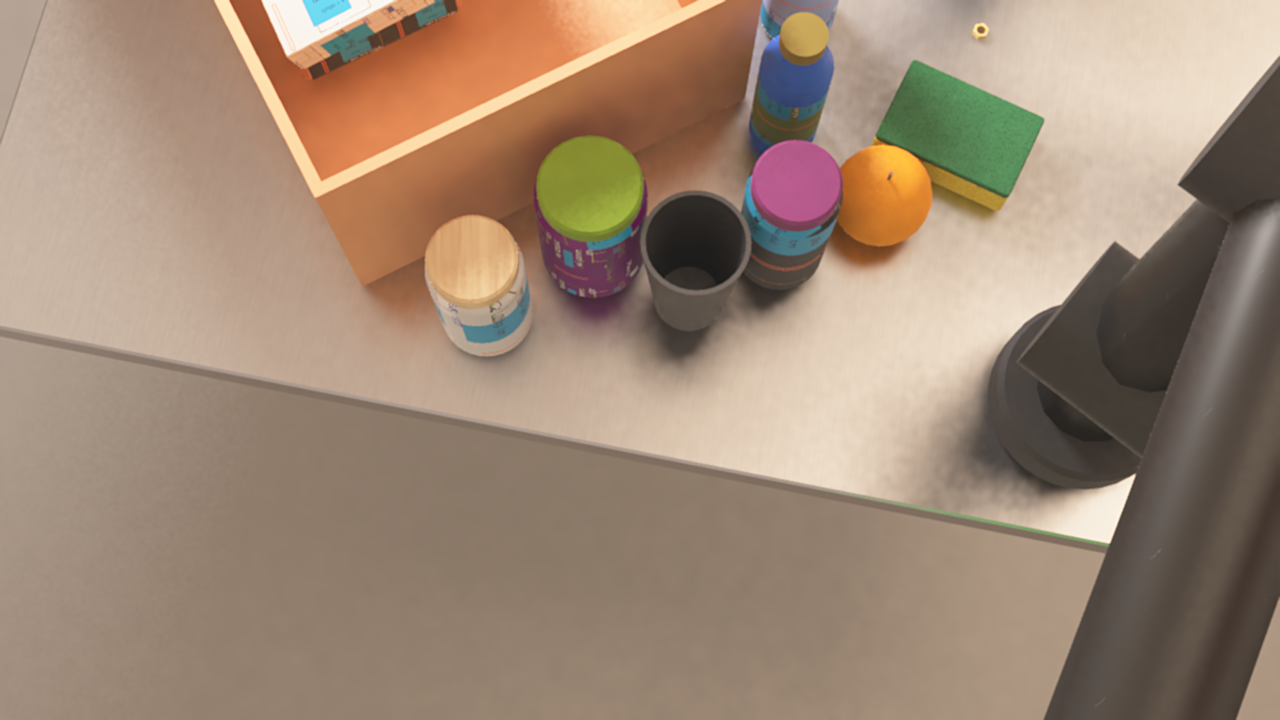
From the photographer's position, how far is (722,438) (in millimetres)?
1056

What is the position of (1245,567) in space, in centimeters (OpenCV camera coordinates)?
(24.4, 8.4, 63.6)

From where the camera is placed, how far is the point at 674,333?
107.4 centimetres

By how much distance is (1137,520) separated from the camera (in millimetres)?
659

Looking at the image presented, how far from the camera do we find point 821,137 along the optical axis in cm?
111.3

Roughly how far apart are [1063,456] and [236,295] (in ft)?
1.845

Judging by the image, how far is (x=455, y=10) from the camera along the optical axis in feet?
3.613

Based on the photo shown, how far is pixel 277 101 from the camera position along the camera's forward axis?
0.932m

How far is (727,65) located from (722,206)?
120 mm

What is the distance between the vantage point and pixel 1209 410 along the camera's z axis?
25.82 inches

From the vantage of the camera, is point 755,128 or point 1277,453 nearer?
point 1277,453

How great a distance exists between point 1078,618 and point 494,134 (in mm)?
1149

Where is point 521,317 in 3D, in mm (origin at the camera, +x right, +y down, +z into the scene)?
(-77, -28, 1026)

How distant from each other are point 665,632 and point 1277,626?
713 mm

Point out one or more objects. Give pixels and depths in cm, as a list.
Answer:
- sponge (960, 134): 108.0 cm

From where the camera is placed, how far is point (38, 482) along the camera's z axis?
1868 mm

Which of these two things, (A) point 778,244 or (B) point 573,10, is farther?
(B) point 573,10

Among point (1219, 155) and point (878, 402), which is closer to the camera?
point (1219, 155)
